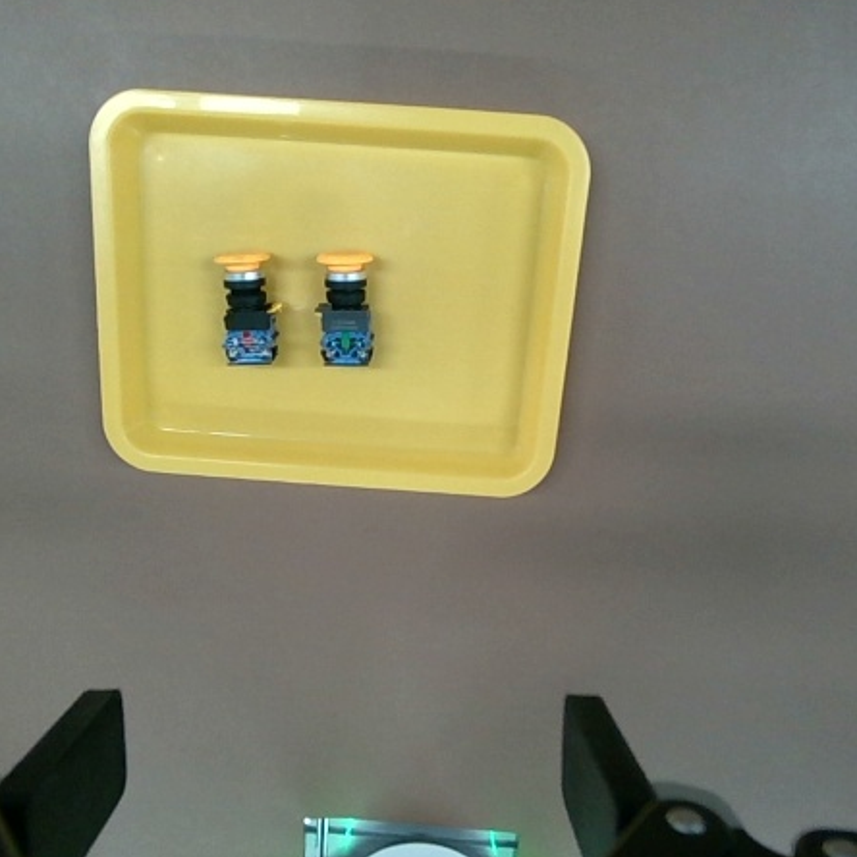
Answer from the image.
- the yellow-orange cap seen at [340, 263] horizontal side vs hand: left
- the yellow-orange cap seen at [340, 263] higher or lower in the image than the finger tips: higher
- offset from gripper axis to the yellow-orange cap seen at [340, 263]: left by 1.1 in, then up by 5.5 in
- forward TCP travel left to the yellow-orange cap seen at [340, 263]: 14.5 in
